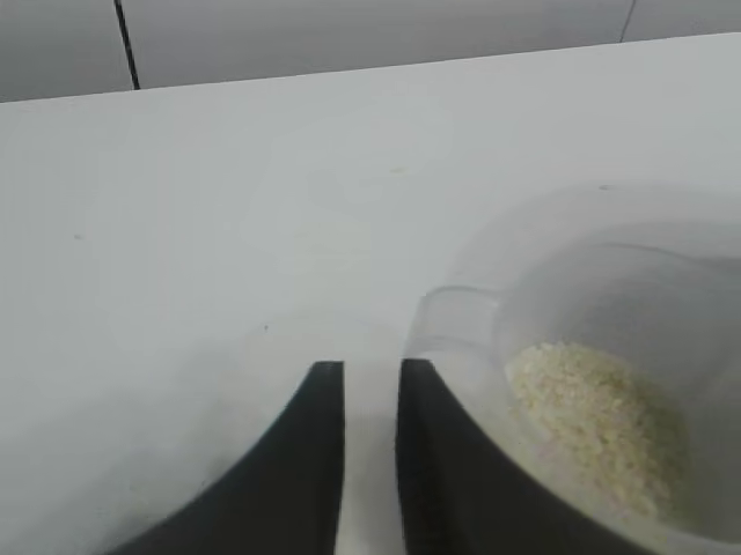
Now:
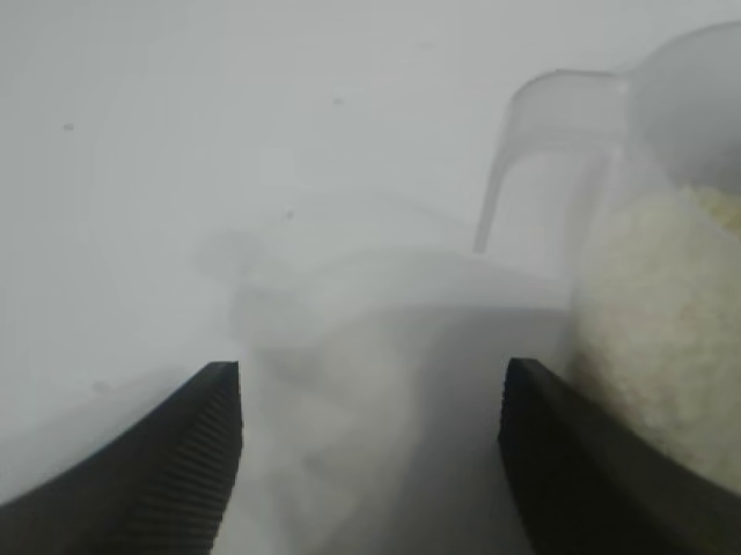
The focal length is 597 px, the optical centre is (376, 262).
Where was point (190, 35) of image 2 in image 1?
[185, 149]
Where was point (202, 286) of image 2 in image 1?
[190, 389]
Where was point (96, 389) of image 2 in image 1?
[97, 482]
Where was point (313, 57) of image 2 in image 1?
[292, 175]
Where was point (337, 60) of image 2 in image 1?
[313, 179]
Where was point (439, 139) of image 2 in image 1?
[397, 258]
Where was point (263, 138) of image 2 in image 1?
[247, 251]
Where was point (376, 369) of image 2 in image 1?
hidden
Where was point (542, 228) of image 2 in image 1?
[479, 343]
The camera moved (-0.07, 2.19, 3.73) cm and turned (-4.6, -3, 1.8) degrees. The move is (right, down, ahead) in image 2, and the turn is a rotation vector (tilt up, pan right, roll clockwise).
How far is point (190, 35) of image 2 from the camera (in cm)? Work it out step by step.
Match in image 1: (185, 149)
Lens distortion: small
With the camera's turn undone = (185, 149) rotated by (4.6, 3, -1.8) degrees = (212, 106)
Parallax in y = 106 - 35 = 71 px
Pixels from centre = 106 - 262 = -156 px
Depth = (focal length * move down - pixels from centre * move ahead) / parallax = (597 * 2.19 - (-156) * 3.73) / 71 = (1307.43 - (-581.88)) / 71 = 1889.31 / 71 = 26.6 cm
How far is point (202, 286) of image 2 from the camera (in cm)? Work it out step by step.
Match in image 1: (190, 389)
Lens distortion: small
With the camera's turn undone = (190, 389) rotated by (4.6, 3, -1.8) degrees = (229, 343)
Parallax in y = 343 - 286 = 57 px
Pixels from centre = 343 - 262 = 81 px
Depth = (focal length * move down - pixels from centre * move ahead) / parallax = (597 * 2.19 - 81 * 3.73) / 57 = (1307.43 - 302.13) / 57 = 1005.3 / 57 = 17.6 cm
